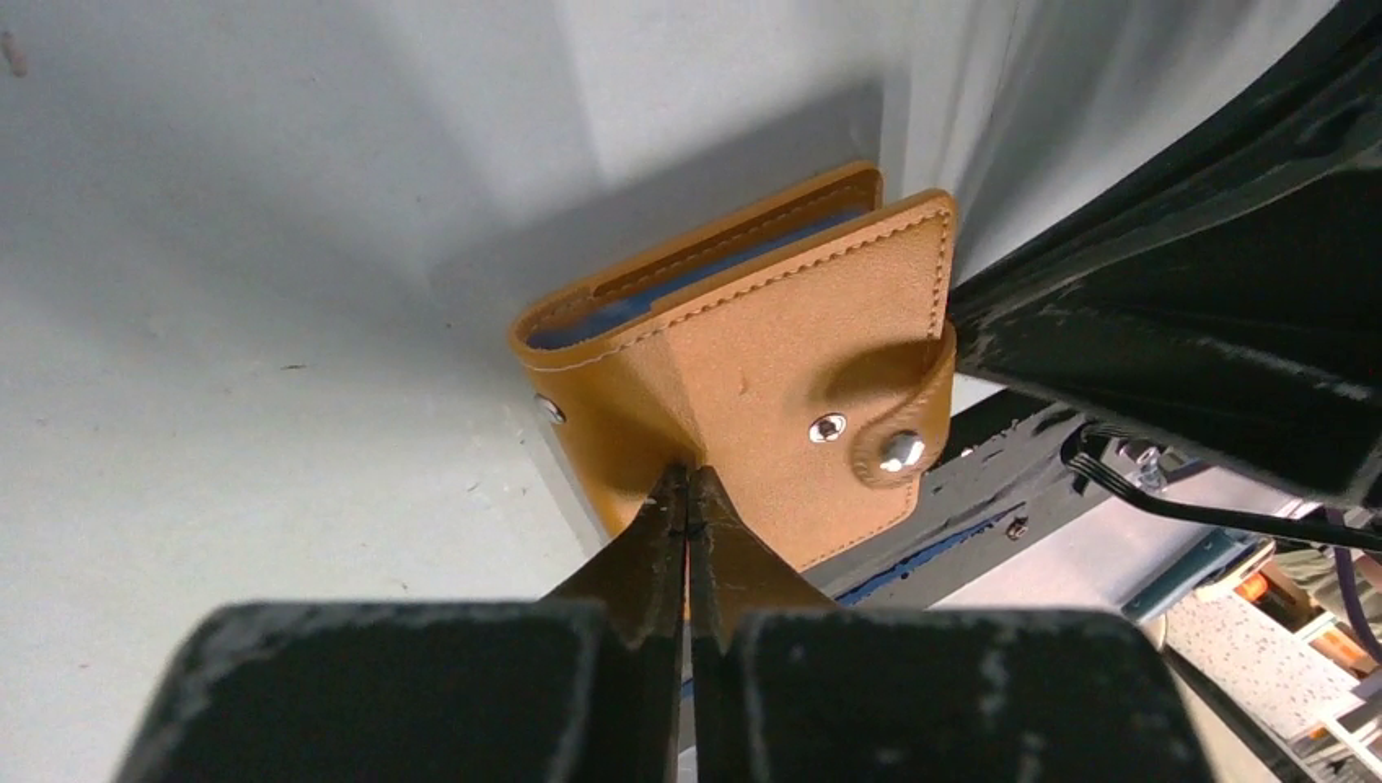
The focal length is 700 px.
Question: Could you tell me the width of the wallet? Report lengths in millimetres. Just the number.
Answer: 79

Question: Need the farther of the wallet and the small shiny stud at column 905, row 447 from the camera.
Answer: small shiny stud

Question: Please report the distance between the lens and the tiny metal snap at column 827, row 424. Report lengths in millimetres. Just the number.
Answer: 148

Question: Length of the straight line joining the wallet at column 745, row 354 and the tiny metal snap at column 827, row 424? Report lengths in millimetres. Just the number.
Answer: 32

